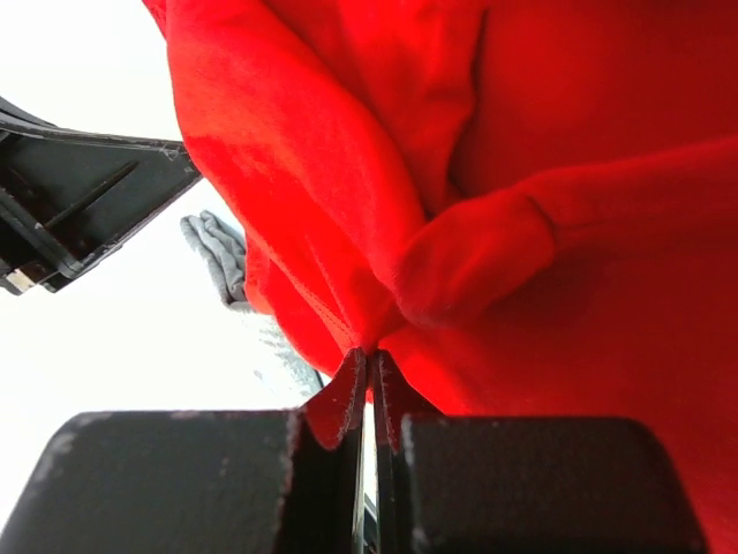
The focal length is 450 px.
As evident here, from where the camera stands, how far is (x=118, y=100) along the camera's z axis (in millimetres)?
501

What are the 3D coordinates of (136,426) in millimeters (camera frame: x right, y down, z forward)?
(-19, 12, 36)

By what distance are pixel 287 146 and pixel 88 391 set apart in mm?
620

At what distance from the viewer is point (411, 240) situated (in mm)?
105

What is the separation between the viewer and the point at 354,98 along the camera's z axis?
0.392 ft

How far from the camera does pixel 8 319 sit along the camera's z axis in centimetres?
52.1

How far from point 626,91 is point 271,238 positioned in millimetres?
133

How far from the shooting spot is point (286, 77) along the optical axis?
0.127 metres

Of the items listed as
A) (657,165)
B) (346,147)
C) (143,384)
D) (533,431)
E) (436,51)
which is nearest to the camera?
(533,431)

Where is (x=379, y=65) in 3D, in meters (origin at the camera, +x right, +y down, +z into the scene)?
(0.001, -0.052, 0.109)

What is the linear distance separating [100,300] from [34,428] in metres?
0.194

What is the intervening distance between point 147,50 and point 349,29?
32.6cm

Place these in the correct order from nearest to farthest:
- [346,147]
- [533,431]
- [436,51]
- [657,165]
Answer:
[533,431]
[657,165]
[436,51]
[346,147]

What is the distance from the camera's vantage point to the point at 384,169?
11.3cm

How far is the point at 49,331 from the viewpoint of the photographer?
55.0cm

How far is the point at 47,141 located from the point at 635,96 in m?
0.241

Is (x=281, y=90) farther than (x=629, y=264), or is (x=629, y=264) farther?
(x=281, y=90)

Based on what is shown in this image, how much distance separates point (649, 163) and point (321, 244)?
0.105m

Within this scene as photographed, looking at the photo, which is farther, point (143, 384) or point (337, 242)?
point (143, 384)

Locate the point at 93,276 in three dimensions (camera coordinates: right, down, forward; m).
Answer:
(-0.348, -0.005, 0.555)

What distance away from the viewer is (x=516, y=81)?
0.280ft

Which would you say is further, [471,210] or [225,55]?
[225,55]

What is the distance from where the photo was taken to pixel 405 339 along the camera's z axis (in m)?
0.144
